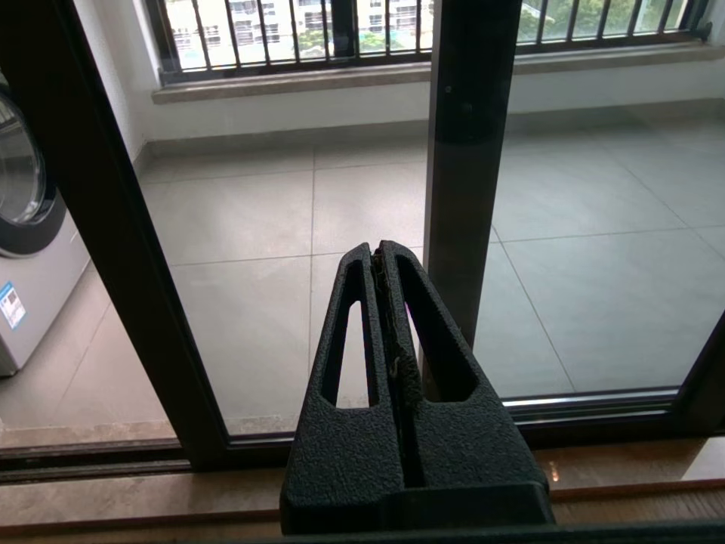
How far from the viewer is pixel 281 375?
1.209 m

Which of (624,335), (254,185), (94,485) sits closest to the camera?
(94,485)

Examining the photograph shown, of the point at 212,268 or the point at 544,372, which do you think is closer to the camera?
the point at 544,372

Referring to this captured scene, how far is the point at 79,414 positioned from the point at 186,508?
450mm

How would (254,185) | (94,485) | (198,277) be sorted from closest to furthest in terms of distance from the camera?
(94,485), (198,277), (254,185)

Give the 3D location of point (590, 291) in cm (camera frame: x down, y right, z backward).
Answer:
(5.3, 61.7, -134.8)

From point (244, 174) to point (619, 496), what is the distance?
161.8 centimetres

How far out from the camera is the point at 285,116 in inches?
83.12

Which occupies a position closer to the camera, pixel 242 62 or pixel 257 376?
pixel 257 376

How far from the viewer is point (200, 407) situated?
2.746 ft

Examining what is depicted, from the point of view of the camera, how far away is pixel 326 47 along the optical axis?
2.162 metres

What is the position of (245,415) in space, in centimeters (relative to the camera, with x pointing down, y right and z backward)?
(34.2, -28.1, -113.4)

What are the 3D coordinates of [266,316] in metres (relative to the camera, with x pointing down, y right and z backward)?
(0.126, -0.275, -1.360)

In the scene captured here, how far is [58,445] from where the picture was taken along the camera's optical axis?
41.35 inches

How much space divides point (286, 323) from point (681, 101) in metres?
1.789

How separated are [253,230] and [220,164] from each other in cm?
51.8

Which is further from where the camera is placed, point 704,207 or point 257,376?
point 704,207

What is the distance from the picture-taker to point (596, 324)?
125.9 centimetres

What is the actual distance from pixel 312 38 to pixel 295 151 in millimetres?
554

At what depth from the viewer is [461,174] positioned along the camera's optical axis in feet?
2.109

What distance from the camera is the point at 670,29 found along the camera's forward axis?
1.933 metres

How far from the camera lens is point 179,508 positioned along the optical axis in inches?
36.34

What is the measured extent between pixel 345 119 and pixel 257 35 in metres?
0.570
